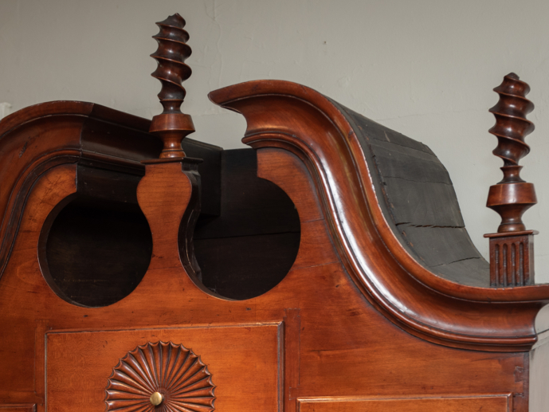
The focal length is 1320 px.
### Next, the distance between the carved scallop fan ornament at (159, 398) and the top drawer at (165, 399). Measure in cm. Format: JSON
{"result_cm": 1.3}

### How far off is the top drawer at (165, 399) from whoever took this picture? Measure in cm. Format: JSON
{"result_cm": 180.8}

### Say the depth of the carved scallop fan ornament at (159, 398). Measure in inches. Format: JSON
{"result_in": 70.8}

